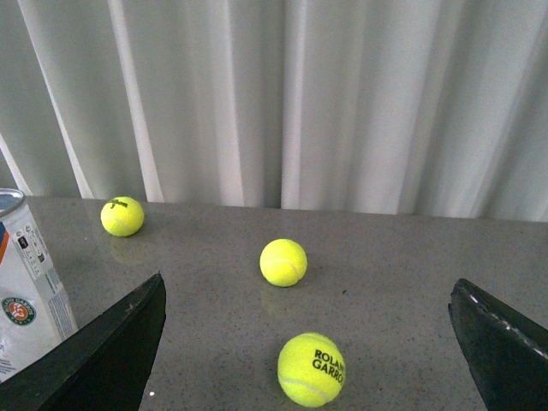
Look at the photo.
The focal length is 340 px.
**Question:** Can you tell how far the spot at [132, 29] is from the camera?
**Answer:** approx. 20.7 inches

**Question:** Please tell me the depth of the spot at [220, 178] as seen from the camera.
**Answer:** approx. 27.3 inches

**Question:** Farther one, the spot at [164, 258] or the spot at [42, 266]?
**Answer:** the spot at [164, 258]

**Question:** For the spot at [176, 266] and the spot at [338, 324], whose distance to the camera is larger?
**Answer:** the spot at [176, 266]

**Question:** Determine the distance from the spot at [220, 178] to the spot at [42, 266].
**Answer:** approx. 17.1 inches

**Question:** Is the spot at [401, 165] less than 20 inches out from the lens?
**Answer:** no

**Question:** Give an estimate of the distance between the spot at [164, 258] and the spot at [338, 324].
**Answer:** approx. 11.5 inches

